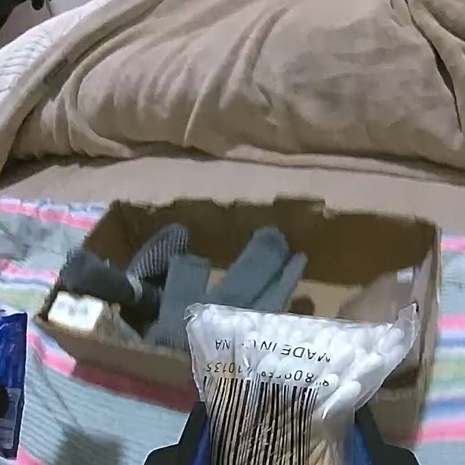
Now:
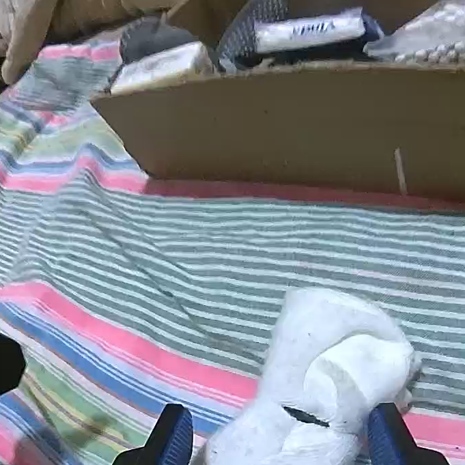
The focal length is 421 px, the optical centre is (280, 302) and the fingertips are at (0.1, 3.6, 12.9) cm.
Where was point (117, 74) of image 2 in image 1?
[53, 296]
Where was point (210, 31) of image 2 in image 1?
[125, 247]
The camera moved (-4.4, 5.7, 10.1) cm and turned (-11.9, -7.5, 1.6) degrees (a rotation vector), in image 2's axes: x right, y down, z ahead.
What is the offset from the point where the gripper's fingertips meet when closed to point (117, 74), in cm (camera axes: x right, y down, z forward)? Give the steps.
In image 1: (53, 296)
Lens distortion: too large to triangulate
Depth by eye ≈ 17.5 cm
Right of the camera ≈ -8.1 cm
Down from the camera ≈ -11.3 cm
Offset = (right, down, depth) − fingertips = (-8.1, -11.3, 17.5) − (0.1, 3.6, 12.9) = (-8.2, -14.9, 4.6) cm
If I closed now, would that point be between the fingertips? no
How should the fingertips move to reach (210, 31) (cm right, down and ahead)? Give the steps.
In image 1: (125, 247)
Lens distortion: too large to triangulate
Depth by eye ≈ 23.3 cm
Right of the camera ≈ -4.6 cm
Down from the camera ≈ -17.8 cm
Offset = (right, down, depth) − fingertips = (-4.6, -17.8, 23.3) − (0.1, 3.6, 12.9) = (-4.7, -21.4, 10.4) cm
If I closed now, would that point be between the fingertips? no
